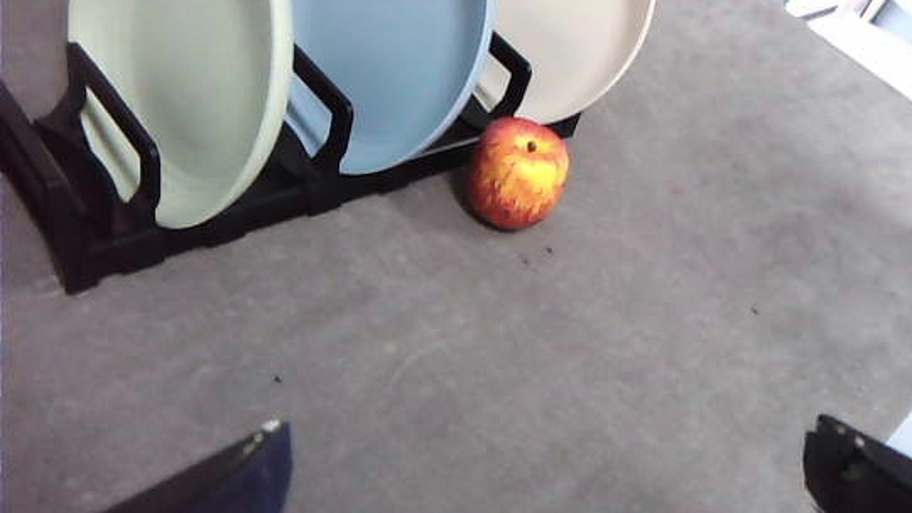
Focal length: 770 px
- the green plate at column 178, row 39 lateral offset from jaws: 0.219 m to the left
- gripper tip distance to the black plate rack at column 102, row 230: 0.396 m
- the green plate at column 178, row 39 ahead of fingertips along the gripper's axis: 0.366 m
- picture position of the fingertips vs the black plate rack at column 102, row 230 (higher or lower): lower
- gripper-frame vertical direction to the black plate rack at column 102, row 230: down
